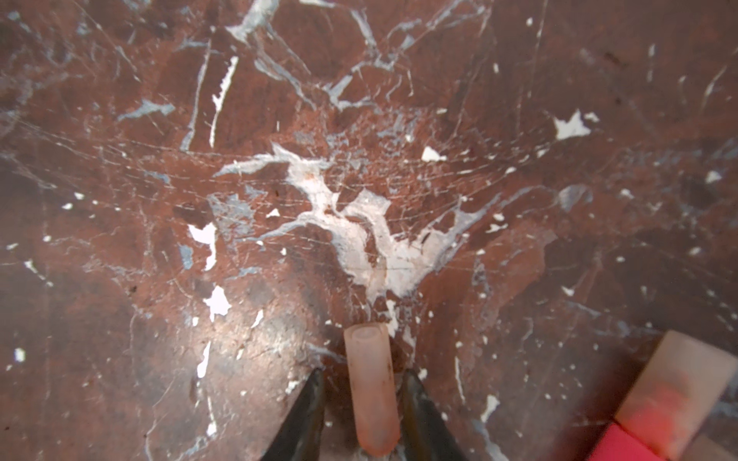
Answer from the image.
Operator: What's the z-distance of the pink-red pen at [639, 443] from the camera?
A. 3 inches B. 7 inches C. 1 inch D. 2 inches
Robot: A. 3 inches
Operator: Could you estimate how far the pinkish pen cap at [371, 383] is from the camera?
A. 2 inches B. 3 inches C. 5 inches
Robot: B. 3 inches
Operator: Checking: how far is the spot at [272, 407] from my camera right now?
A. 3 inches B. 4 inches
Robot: B. 4 inches
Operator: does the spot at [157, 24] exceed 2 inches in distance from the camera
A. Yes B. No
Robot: A. Yes
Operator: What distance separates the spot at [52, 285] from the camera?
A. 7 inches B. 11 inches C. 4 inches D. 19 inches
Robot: C. 4 inches
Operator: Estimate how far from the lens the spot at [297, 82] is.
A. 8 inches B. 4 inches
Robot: B. 4 inches
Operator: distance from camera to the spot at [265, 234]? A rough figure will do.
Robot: 4 inches.
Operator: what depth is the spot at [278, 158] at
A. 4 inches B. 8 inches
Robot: A. 4 inches
